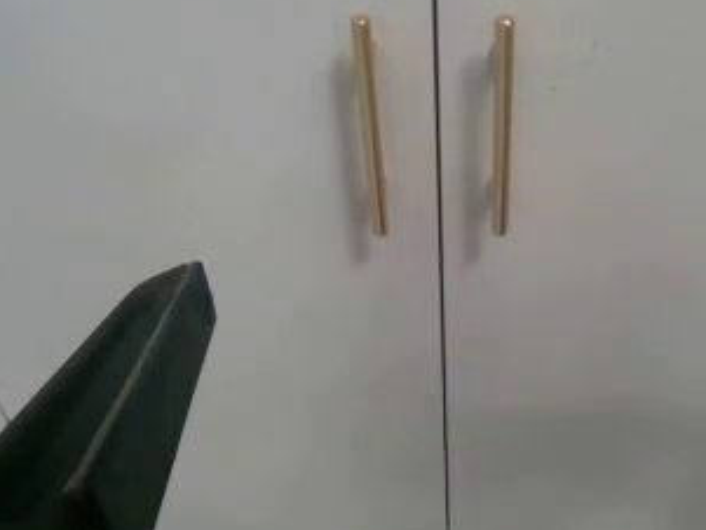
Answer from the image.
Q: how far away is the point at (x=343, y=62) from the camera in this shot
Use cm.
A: About 44.3 cm
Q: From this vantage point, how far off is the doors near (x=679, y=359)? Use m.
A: About 0.582 m
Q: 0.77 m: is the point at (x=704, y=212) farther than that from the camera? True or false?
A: False
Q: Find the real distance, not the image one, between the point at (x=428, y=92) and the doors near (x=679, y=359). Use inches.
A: About 12.0 in
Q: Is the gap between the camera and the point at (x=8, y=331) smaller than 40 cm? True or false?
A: False
